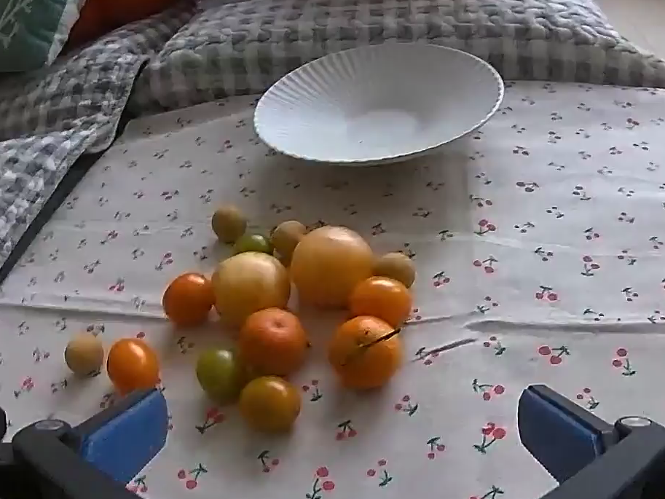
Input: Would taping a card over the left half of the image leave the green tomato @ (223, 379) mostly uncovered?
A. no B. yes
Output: A.
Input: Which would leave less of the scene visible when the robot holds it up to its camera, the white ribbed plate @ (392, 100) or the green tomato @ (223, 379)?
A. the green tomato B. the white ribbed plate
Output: B.
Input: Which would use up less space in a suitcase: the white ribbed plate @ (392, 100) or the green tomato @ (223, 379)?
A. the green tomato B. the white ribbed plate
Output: A.
